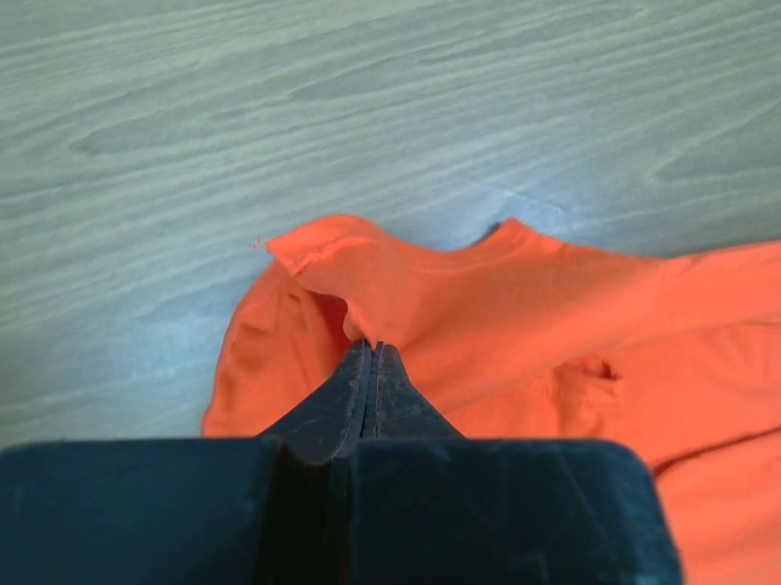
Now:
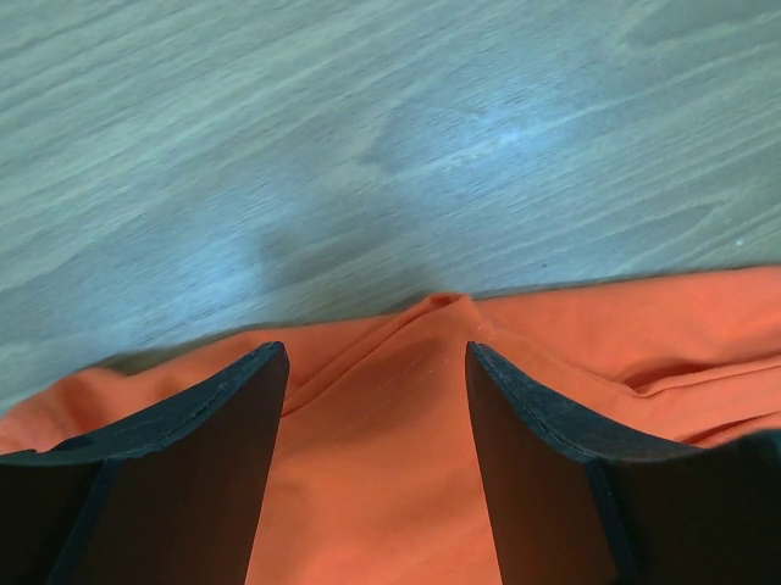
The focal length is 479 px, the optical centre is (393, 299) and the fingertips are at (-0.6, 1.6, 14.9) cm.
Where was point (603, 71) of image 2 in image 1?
[640, 192]
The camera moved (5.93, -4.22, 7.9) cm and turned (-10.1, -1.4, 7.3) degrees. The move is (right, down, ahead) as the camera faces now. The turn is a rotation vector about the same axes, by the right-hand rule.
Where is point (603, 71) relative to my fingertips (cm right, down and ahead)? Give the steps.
In image 1: (640, 192)
Lens distortion: small
Corrected for the turn = (640, 192) rotated by (10.1, 1.4, -7.3) degrees = (649, 62)
Shift in x = 649 − 603 = 46 px
Pixels from centre = 649 − 393 = 256 px
Depth = (focal length × move right − pixels from centre × move ahead) / shift = (479 × 5.93 − 256 × 7.9) / 46 = (2840.47 − 2022.4) / 46 = 818.07 / 46 = 17.8 cm
Right of the camera ≈ 7.9 cm
Down from the camera ≈ -8.6 cm
Offset = (right, down, depth) − fingertips = (7.9, -8.6, 17.8) − (-0.6, 1.6, 14.9) = (8.5, -10.2, 2.9) cm
If I closed now, would that point be between the fingertips? no
